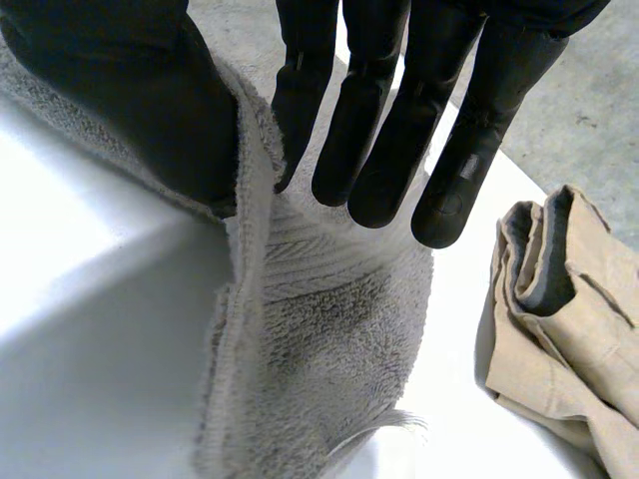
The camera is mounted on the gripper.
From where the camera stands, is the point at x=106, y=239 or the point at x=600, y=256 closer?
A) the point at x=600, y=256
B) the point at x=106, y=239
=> B
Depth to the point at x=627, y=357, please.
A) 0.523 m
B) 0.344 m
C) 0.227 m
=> C
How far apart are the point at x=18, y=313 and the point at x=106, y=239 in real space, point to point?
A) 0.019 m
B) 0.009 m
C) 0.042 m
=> C
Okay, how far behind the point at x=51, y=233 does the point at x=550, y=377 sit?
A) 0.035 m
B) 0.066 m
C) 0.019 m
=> B
